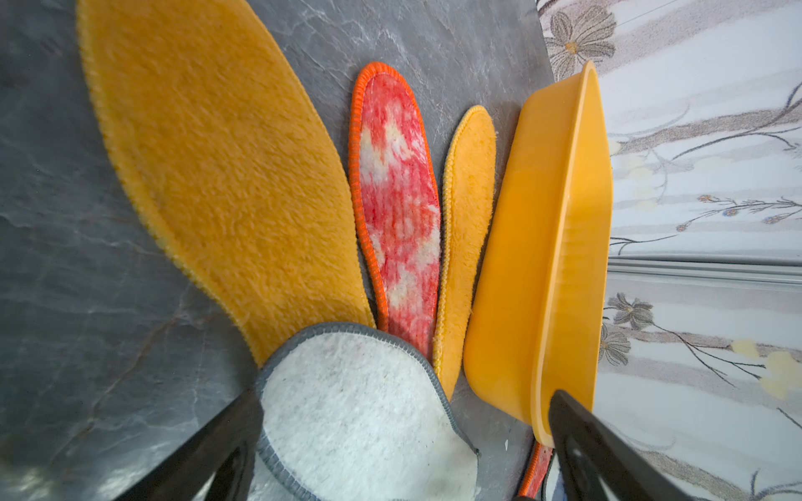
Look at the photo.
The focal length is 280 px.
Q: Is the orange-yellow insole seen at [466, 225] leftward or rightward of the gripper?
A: right
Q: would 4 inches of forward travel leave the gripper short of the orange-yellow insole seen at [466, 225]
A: yes
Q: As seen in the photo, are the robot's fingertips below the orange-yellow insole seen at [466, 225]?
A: yes
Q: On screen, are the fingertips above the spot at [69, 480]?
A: yes
